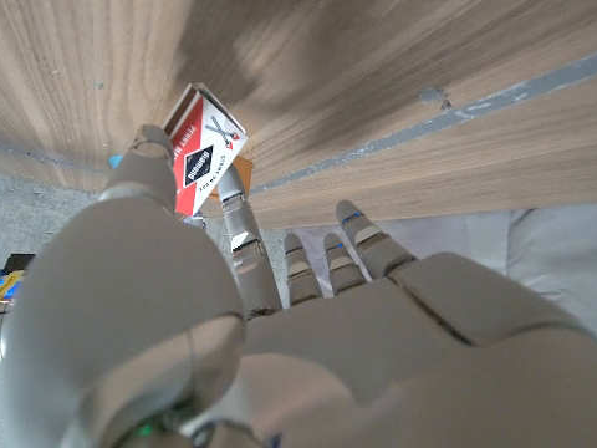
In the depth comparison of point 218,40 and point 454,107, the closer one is point 218,40.
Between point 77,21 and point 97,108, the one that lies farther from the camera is point 97,108.
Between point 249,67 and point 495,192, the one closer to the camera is point 249,67.
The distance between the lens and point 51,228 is 524 mm.
